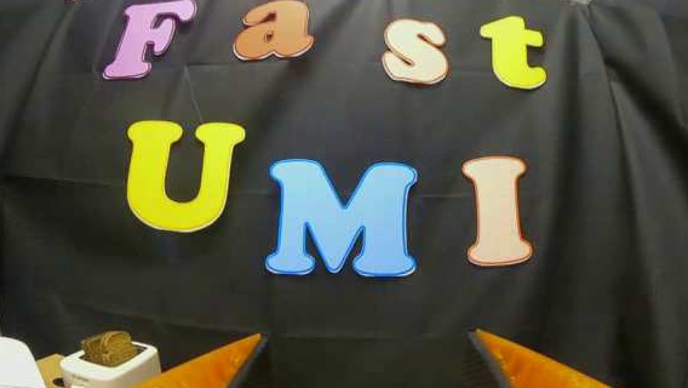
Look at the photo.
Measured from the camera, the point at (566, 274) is 33.1 in away.
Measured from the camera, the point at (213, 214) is 36.9 in away.
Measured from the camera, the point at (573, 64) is 39.3 in away.
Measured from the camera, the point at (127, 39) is 40.1 in away.
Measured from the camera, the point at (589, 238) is 32.4 in away.
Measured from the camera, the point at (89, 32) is 40.8 in away.
